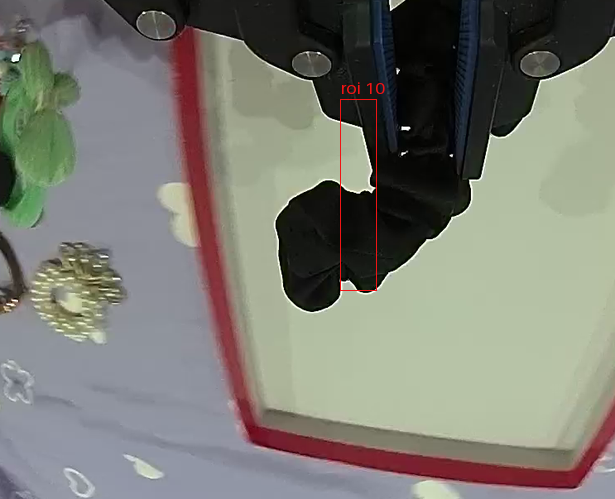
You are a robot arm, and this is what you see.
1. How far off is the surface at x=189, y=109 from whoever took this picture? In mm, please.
196 mm
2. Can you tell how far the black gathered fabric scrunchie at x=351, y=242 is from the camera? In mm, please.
119 mm
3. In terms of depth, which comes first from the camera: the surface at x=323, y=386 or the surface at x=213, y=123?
the surface at x=213, y=123
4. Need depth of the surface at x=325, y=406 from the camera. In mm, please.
308 mm
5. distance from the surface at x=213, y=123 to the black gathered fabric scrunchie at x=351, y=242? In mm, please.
119 mm
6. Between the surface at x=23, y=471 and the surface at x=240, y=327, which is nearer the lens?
the surface at x=240, y=327
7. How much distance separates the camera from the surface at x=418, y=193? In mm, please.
113 mm
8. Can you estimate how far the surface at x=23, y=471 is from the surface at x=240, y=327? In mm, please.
442 mm
